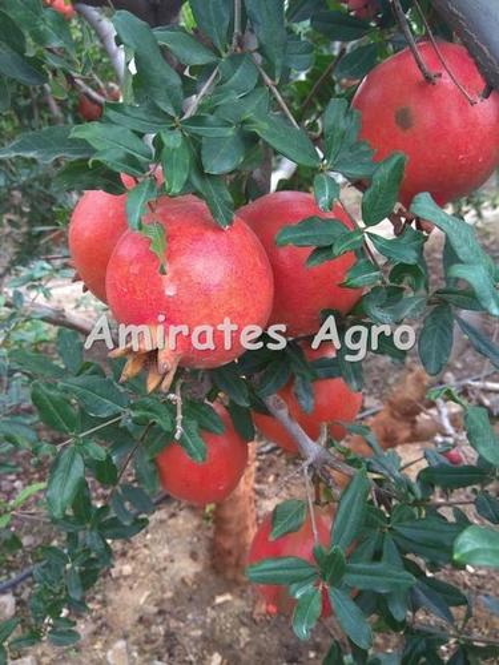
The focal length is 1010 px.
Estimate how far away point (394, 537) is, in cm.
66.8
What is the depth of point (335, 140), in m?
0.550
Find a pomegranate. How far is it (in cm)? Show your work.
Position in the image: (192, 285)
Edge pixels: (135, 232), (244, 349)
Span in the image = sqrt((244 - 135)^2 + (349 - 232)^2) = 160 px
Real span: about 8.4 cm
Depth = focal length * real span / span in the image = 1010 * 8.4 / 160 = 53.0 cm
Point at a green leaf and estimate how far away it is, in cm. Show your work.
Position in the image: (149, 64)
Edge pixels: (121, 11), (176, 115)
Span in the image = sqrt((176 - 121)^2 + (115 - 11)^2) = 118 px
Real span: about 5.9 cm
Depth = focal length * real span / span in the image = 1010 * 5.9 / 118 = 50.5 cm
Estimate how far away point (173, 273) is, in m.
0.521
